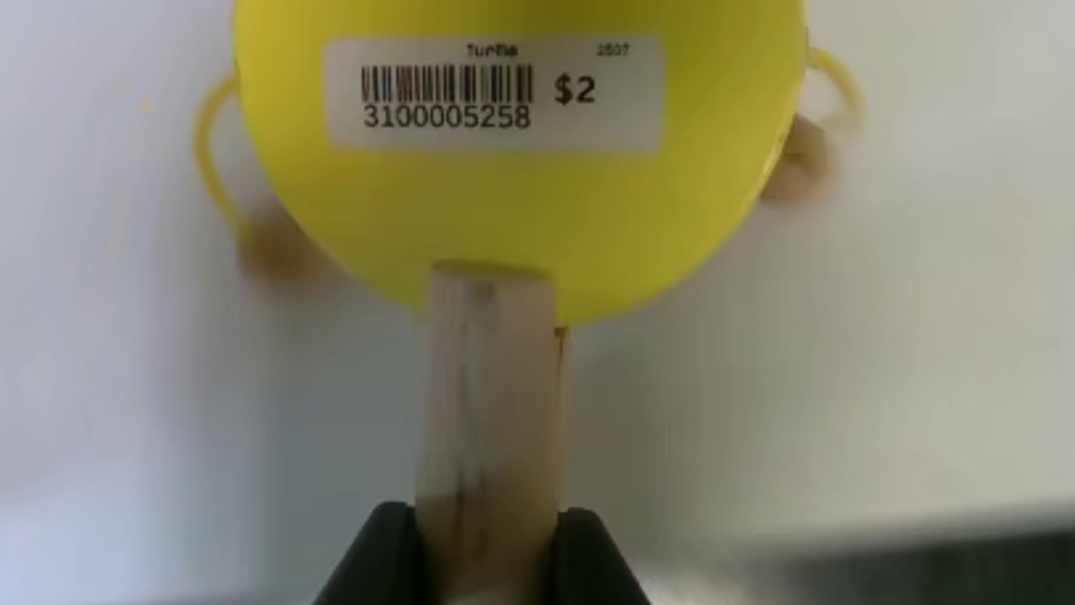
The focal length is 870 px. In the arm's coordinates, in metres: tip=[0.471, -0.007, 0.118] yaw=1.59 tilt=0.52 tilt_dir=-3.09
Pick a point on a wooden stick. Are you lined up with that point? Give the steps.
Wooden stick: at (495, 431)
Where the gripper would land: (486, 522)
Offset right in the image ≈ 0.001 m
Offset up in the image ≈ 0.013 m
Image right, in the arm's axes = (cos(yaw), sin(yaw)) = (cos(1.59), sin(1.59)) = (-0.019, 1.000)
Image up, in the arm's axes = (-sin(yaw), cos(yaw)) = (-1.000, -0.019)
Move = offset right × image right + offset up × image up = 0.001 × (-0.019, 1.000) + 0.013 × (-1.000, -0.019) = (-0.013, 0.001) m
New position = tip + move = (0.471, -0.007) + (-0.013, 0.001) = (0.458, -0.006) m
Length of the move = √((-0.013)² + 0.001²) = 0.013 m
Lined up (within 0.02 m)? 0.013 < 0.02, so yes
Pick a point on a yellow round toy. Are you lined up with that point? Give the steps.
Yellow round toy: at (516, 38)
Where the gripper would land: (486, 522)
Offset right in the image ≈ 0.002 m
Offset up in the image ≈ 0.051 m
Image right, in the arm's axes = (cos(yaw), sin(yaw)) = (cos(1.59), sin(1.59)) = (-0.019, 1.000)
Image up, in the arm's axes = (-sin(yaw), cos(yaw)) = (-1.000, -0.019)
Move = offset right × image right + offset up × image up = 0.002 × (-0.019, 1.000) + 0.051 × (-1.000, -0.019) = (-0.051, 0.001) m
New position = tip + move = (0.471, -0.007) + (-0.051, 0.001) = (0.420, -0.006) m
Length of the move = √((-0.051)² + 0.001²) = 0.051 m
Lined up (within 0.02 m)? 0.051 ≥ 0.02, so no
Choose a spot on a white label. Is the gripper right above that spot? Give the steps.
White label: at (495, 88)
Where the gripper would land: (486, 522)
Offset right in the image ≈ 0.001 m
Offset up in the image ≈ 0.046 m
Image right, in the arm's axes = (cos(yaw), sin(yaw)) = (cos(1.59), sin(1.59)) = (-0.019, 1.000)
Image up, in the arm's axes = (-sin(yaw), cos(yaw)) = (-1.000, -0.019)
Move = offset right × image right + offset up × image up = 0.001 × (-0.019, 1.000) + 0.046 × (-1.000, -0.019) = (-0.046, 0.000) m
New position = tip + move = (0.471, -0.007) + (-0.046, 0.000) = (0.425, -0.007) m
Length of the move = √((-0.046)² + 0.000²) = 0.046 m
Lined up (within 0.02 m)? 0.046 ≥ 0.02, so no
